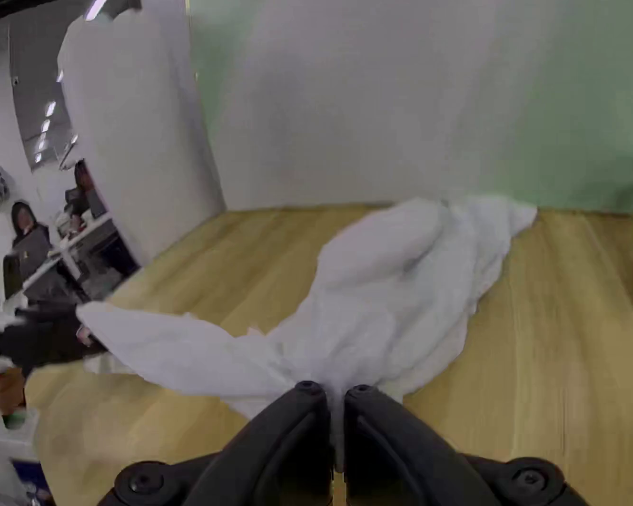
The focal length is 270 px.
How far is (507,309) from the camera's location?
23.2 cm

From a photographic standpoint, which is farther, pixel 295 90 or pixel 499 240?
pixel 295 90

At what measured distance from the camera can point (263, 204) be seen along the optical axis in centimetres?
68.9

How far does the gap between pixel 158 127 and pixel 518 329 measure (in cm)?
83.2

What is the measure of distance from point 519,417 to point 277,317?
273mm

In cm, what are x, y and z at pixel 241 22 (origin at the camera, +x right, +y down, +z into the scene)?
(-19.2, -53.8, 47.0)

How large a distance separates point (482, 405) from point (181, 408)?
0.923 ft

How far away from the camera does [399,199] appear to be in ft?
1.700

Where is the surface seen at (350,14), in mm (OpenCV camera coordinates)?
(51, -450, 378)

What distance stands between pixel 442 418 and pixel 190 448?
21.9 cm

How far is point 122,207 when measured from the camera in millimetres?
554

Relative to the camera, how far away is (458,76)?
0.353m

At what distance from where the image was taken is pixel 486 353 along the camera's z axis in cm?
20.1

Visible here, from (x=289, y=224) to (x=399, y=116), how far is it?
0.304m

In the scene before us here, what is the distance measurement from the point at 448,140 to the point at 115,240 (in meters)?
1.991

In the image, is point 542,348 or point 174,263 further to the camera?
point 174,263

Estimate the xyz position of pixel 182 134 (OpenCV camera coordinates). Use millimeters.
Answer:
(-379, -326, 657)

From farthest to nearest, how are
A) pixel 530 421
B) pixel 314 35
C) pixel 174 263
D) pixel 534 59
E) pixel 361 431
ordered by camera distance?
1. pixel 174 263
2. pixel 314 35
3. pixel 534 59
4. pixel 530 421
5. pixel 361 431

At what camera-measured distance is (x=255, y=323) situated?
320 millimetres

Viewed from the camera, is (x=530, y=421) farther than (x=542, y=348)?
No

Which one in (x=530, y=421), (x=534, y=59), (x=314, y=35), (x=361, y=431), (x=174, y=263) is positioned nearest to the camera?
(x=361, y=431)

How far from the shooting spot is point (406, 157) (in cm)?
47.1

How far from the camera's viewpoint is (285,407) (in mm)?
76
